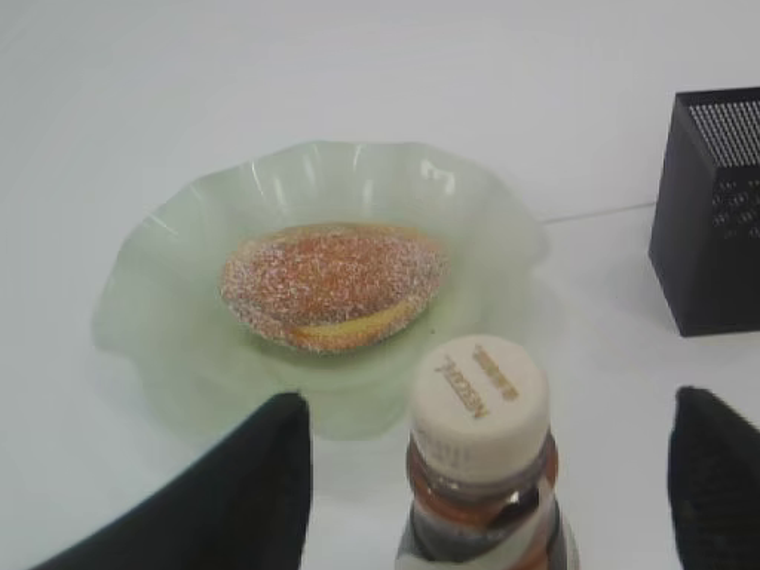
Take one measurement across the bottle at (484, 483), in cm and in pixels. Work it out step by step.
Actual size ≈ 3.5 cm
Opposite edges: (410, 483), (554, 483)
Size in the image = 554 - 410 = 144 px
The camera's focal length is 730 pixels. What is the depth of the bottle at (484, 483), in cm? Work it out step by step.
Distance from the camera = focal length × actual size / size in the image = 730 × 3.5 / 144 = 17.7 cm
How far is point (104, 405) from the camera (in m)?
0.37
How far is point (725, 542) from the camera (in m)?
0.10
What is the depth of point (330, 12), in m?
0.71
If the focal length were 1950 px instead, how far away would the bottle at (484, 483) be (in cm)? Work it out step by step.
Distance from the camera = focal length × actual size / size in the image = 1950 × 3.5 / 144 = 47.4 cm
